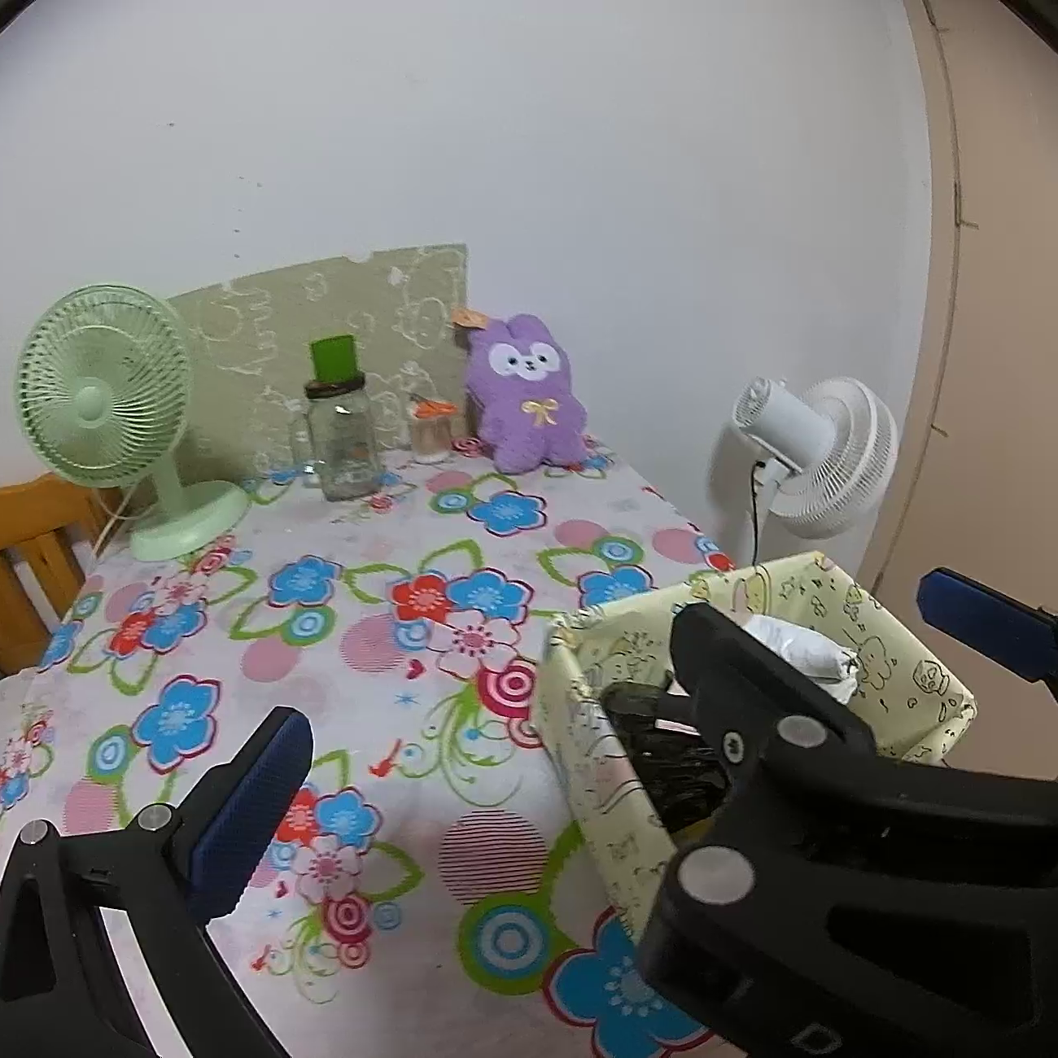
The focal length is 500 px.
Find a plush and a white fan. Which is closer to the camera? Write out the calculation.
Plush: pixel (528, 391), depth ≈ 57.8 cm
White fan: pixel (821, 456), depth ≈ 67.3 cm
Compare the depths: 57.8 < 67.3
Closer to the camera: plush
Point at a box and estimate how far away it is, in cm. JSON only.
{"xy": [593, 782], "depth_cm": 19.2}
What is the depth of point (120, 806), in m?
0.235
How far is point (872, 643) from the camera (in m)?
0.238
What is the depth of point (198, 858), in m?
0.062
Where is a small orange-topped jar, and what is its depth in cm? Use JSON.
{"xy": [430, 432], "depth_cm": 61.3}
